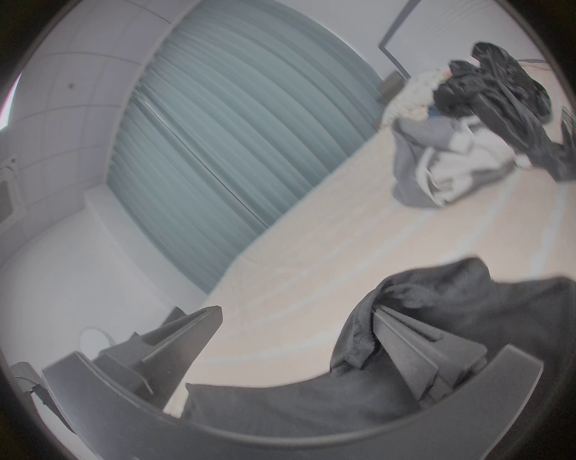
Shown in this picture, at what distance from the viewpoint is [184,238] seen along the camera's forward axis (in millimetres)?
1793

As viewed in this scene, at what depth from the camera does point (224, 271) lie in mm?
1926

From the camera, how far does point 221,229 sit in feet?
5.383

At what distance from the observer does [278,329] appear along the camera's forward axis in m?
0.238

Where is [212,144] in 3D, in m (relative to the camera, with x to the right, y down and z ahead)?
(-0.705, -0.801, 1.259)

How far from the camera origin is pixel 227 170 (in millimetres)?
1354

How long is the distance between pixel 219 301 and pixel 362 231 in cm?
71.2

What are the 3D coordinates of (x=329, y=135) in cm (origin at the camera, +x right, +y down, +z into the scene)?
(34.2, -77.1, 112.7)

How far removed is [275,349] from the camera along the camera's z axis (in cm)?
20.4

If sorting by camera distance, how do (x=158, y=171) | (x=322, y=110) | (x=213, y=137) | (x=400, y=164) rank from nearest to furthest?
(x=400, y=164) < (x=322, y=110) < (x=213, y=137) < (x=158, y=171)

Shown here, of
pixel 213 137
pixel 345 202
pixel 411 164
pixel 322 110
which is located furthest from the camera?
pixel 213 137

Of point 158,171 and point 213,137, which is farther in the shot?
point 158,171

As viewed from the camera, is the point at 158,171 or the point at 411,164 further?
the point at 158,171

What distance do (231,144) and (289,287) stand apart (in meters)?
1.381

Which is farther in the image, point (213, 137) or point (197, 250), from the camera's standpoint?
point (197, 250)

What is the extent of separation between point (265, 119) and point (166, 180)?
51.32 inches

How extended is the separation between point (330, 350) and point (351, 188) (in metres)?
0.455

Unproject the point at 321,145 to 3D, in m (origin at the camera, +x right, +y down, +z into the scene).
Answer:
(0.278, -0.695, 1.172)

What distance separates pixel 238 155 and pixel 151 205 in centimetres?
146.4

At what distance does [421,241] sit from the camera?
15.3 centimetres

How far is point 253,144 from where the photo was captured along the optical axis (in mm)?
1229

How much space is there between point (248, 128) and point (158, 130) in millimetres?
1117

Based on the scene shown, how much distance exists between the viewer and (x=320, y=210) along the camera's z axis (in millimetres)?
559
